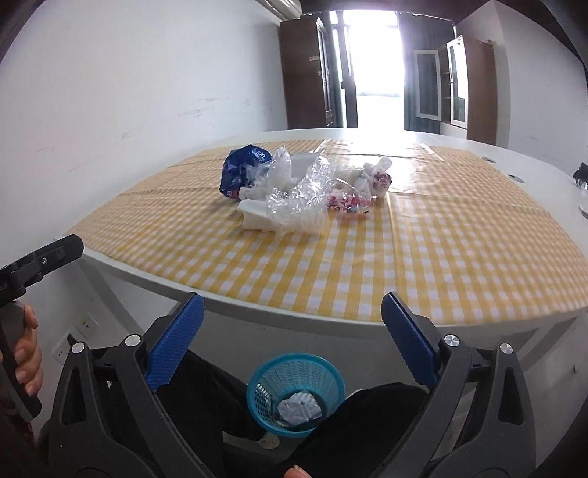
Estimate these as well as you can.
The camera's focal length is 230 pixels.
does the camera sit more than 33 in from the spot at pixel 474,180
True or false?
False.

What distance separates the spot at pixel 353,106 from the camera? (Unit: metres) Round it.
Approximately 3.01 m.

